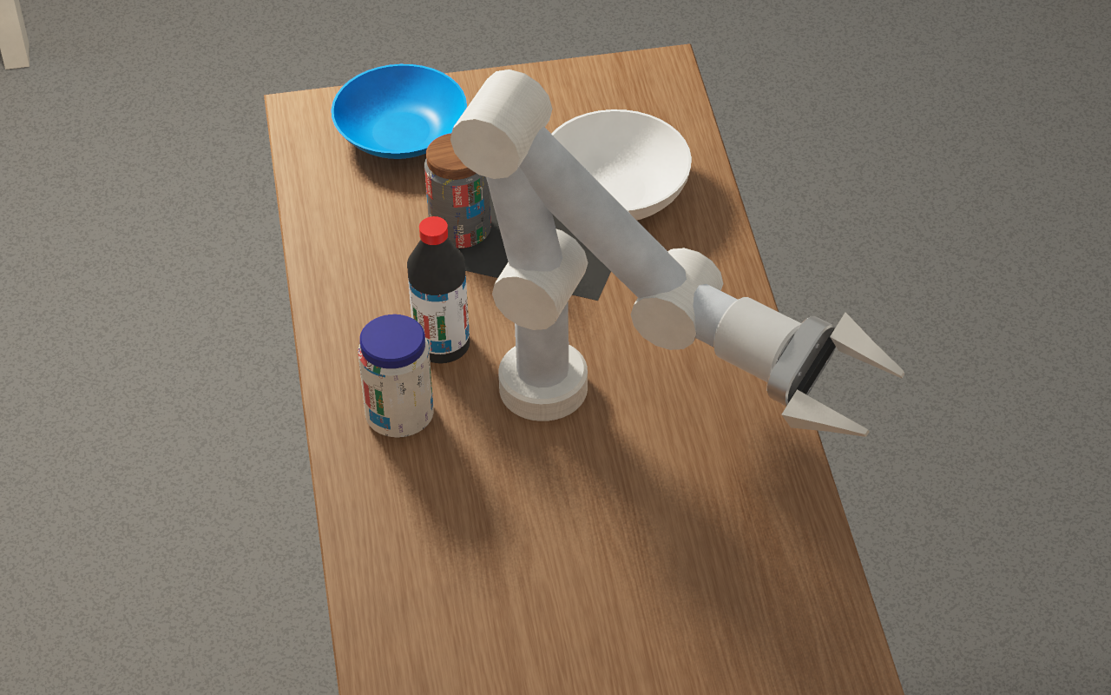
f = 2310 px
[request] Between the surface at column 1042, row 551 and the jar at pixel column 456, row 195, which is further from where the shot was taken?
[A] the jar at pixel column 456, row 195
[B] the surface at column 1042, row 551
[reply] [B]
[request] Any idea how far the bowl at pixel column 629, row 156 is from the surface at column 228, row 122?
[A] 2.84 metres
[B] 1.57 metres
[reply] [B]
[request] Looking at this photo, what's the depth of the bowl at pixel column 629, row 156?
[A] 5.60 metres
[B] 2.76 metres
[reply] [B]
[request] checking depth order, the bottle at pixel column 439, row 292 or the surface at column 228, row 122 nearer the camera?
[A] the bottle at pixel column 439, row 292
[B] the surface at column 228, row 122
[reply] [A]
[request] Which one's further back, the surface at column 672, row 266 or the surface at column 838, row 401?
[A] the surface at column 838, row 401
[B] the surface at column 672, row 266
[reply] [A]
